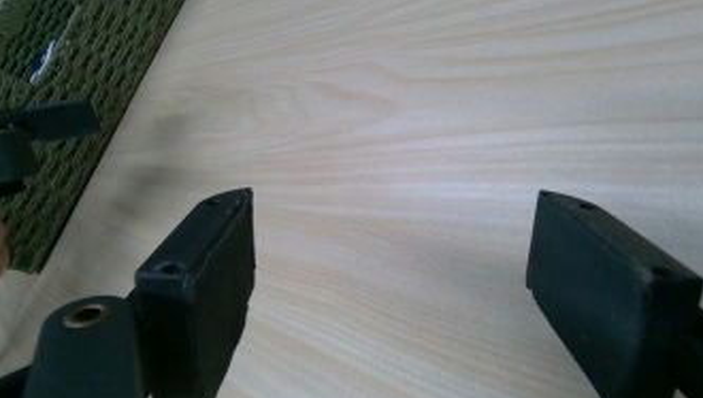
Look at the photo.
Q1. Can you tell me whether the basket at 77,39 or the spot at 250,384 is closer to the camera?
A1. spot at 250,384

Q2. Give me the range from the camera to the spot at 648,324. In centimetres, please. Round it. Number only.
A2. 6

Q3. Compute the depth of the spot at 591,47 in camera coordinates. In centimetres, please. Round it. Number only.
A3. 15

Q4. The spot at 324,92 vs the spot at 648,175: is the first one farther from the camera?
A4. yes

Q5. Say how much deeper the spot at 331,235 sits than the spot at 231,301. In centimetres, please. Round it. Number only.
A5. 11

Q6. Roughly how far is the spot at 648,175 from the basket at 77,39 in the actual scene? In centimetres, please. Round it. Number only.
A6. 45

